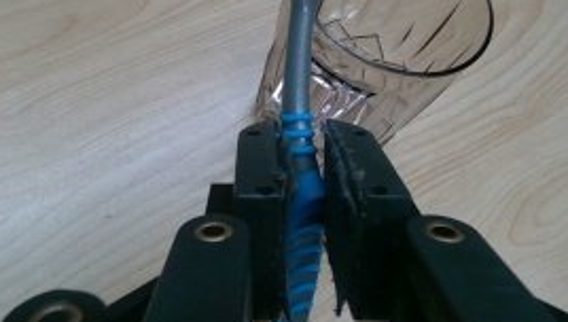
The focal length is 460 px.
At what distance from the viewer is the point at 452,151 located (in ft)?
0.888

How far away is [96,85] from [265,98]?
0.089m

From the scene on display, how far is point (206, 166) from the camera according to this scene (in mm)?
231

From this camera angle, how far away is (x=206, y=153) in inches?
9.19

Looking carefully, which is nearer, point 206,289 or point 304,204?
point 206,289

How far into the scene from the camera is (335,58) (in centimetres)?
15.5

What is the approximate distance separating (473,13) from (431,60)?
0.122ft

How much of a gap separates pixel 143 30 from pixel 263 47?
7.0 centimetres

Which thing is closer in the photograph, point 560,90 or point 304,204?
point 304,204

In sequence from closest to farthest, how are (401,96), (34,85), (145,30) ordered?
(401,96), (34,85), (145,30)

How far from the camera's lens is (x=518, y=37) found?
0.320m

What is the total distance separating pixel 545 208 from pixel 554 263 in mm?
31

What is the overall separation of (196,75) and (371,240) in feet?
0.630

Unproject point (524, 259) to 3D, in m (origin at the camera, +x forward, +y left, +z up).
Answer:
(0.254, -0.127, -0.052)

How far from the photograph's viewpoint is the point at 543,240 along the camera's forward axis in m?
0.262

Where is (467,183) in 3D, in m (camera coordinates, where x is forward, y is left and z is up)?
(0.264, -0.102, -0.012)

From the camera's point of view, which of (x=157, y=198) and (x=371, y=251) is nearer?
(x=371, y=251)

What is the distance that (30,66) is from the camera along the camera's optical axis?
227 mm

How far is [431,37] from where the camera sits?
211mm

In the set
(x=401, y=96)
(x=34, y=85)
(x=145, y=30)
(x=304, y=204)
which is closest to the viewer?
(x=304, y=204)

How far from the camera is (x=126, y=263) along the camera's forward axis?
0.670 feet

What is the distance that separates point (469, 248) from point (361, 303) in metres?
0.022

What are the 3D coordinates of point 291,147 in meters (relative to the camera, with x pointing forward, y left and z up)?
(0.097, -0.001, 0.003)
